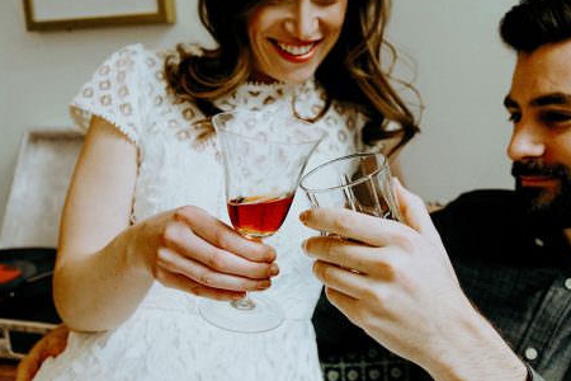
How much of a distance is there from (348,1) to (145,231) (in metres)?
0.70

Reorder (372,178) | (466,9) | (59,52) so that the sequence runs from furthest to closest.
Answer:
(59,52) → (466,9) → (372,178)

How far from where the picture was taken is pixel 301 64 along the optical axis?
1.27 m

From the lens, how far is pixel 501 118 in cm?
155

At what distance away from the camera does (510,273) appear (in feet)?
3.95

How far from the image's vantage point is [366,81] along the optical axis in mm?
1404

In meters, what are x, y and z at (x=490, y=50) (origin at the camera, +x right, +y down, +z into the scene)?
(0.46, -0.31, 1.52)

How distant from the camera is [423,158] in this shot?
5.35 ft

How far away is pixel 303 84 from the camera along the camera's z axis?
140 cm

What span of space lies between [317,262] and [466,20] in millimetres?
963

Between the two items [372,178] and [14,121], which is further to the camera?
[14,121]

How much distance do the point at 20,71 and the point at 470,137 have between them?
4.23 feet

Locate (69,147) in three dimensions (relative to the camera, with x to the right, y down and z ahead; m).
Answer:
(-0.62, -0.12, 1.90)

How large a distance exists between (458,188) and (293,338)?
0.65 m

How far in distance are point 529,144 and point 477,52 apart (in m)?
0.48

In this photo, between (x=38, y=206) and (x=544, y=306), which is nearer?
(x=544, y=306)

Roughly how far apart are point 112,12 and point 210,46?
29 cm

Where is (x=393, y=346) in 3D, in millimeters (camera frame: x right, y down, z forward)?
(126, 181, 774)

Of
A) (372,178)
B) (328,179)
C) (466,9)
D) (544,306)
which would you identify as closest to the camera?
(372,178)

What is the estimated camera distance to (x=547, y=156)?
3.63ft

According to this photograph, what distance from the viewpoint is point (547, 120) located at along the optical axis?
111cm

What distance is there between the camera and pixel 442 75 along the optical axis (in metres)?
1.57
